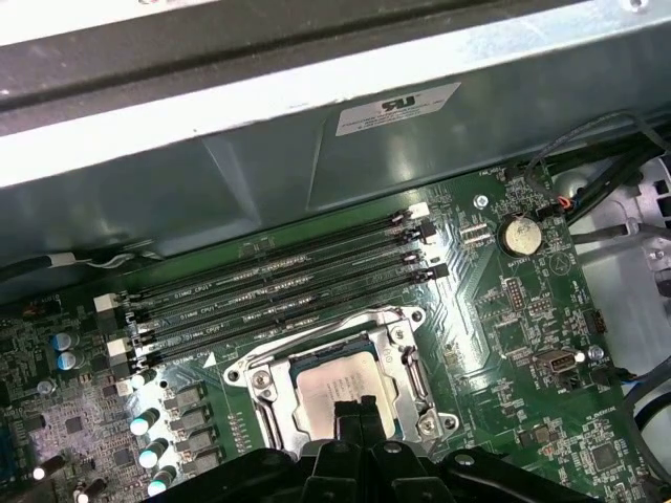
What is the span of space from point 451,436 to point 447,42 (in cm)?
19.4

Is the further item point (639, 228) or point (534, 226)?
point (639, 228)

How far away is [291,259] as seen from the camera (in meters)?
0.205

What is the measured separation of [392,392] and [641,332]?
0.512ft

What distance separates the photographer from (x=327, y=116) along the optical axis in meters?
0.094

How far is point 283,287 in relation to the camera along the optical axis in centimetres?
20.3

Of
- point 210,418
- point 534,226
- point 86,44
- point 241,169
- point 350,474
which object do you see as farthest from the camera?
point 534,226

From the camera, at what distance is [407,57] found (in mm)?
62

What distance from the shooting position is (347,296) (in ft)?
0.675

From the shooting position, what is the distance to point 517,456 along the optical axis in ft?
0.688

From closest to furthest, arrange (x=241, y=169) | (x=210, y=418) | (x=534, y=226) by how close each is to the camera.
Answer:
1. (x=241, y=169)
2. (x=210, y=418)
3. (x=534, y=226)

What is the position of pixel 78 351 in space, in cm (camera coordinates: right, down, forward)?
(-11.8, 4.4, 19.1)

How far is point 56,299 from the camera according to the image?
0.633ft

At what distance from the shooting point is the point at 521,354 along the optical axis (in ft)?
0.705

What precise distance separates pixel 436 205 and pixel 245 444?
0.496 feet

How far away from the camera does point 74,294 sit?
194mm

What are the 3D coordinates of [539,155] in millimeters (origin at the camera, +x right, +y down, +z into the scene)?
(103, -50, 206)

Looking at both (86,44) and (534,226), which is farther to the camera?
(534,226)

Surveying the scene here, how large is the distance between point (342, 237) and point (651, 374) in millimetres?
153

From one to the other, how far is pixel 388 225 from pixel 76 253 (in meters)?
0.137

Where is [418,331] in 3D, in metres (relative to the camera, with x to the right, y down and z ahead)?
(0.043, 0.038, 0.210)

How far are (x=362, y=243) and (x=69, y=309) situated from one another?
0.467 feet

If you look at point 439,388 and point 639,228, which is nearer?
point 439,388
